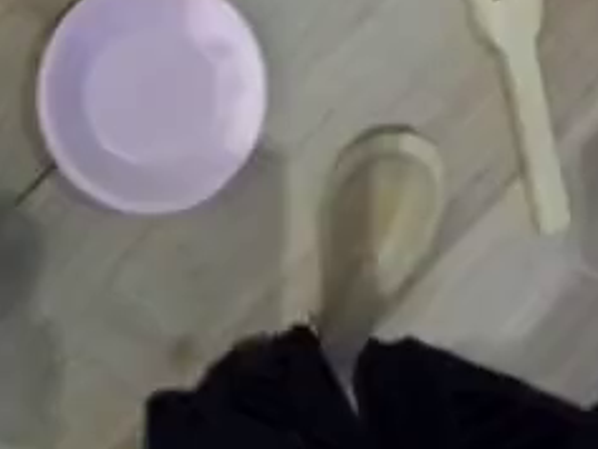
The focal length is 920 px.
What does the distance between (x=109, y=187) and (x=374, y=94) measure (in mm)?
107

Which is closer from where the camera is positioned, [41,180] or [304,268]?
[41,180]

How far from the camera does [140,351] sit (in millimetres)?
336

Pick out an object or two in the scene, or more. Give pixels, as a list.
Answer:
- spoon [384,208]

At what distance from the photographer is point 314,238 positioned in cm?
35.4

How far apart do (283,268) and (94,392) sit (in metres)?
0.085

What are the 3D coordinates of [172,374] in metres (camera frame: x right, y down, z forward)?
(-0.047, 0.057, 0.342)

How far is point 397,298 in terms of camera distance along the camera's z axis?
0.371 meters

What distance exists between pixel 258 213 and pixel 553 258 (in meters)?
0.127

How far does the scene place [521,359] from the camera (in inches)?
15.60

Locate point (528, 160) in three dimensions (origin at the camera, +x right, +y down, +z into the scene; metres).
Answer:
(0.086, -0.024, 0.379)

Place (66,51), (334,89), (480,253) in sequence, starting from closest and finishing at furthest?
(66,51) < (334,89) < (480,253)

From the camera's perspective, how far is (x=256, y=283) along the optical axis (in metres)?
0.349

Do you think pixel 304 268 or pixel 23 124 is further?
pixel 304 268

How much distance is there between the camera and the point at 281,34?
0.338 metres

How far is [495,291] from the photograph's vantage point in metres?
0.387

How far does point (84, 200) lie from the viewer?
320 millimetres

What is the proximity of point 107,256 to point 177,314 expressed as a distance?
1.39 inches
